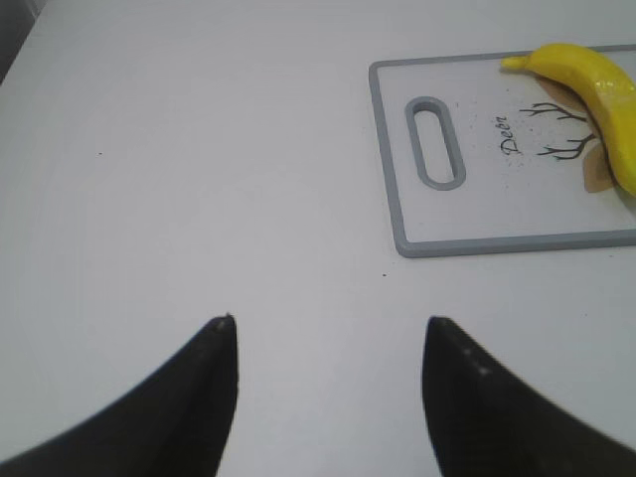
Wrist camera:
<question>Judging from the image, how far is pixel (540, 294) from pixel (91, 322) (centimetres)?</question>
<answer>32.9 cm</answer>
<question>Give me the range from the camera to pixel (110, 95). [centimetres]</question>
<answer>49.8 cm</answer>
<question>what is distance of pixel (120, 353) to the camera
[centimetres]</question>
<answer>34.7 cm</answer>
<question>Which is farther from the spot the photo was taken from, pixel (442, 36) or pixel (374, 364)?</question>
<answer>pixel (442, 36)</answer>
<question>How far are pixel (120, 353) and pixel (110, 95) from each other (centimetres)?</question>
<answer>27.7 cm</answer>
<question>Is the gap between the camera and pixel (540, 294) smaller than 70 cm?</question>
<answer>yes</answer>
